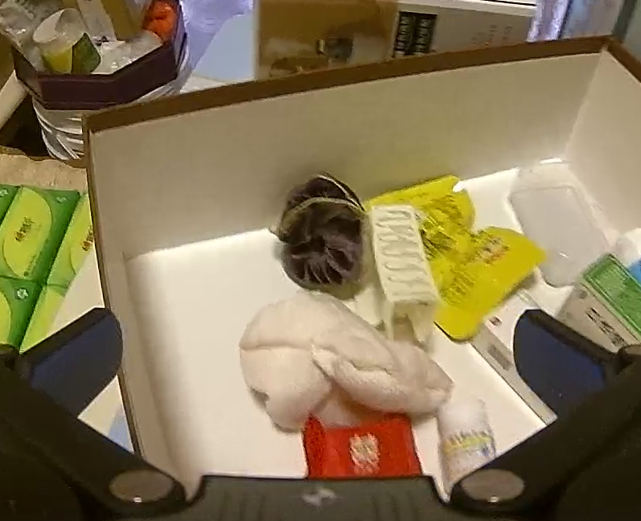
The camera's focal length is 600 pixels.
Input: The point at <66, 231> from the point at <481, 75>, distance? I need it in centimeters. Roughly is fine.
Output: Around 45 centimeters, point to point.
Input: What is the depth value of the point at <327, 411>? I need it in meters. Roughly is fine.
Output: The point at <327, 411> sits about 0.28 meters away.
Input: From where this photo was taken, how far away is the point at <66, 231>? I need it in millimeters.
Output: I'd say 596 millimeters.
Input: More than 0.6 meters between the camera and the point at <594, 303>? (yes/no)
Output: No
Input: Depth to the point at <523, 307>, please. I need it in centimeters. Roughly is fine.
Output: The point at <523, 307> sits about 33 centimeters away.
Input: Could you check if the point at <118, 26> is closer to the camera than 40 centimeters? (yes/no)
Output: No
